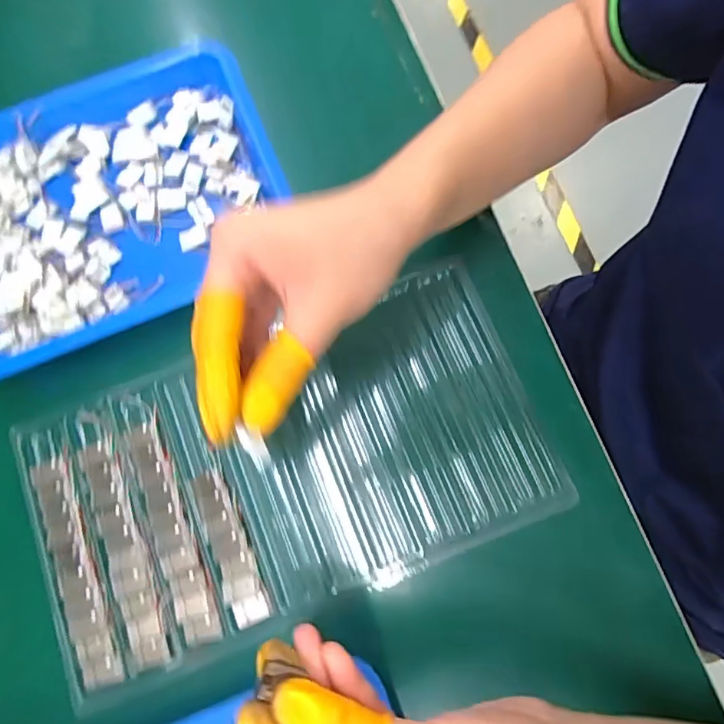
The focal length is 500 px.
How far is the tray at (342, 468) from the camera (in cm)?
29.1
